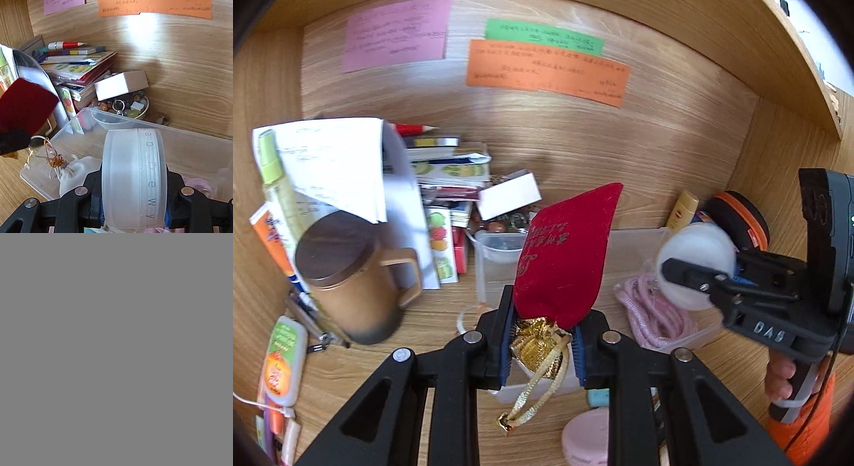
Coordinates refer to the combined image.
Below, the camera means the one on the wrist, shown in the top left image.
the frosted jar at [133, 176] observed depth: 7 centimetres
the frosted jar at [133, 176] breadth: 3 centimetres
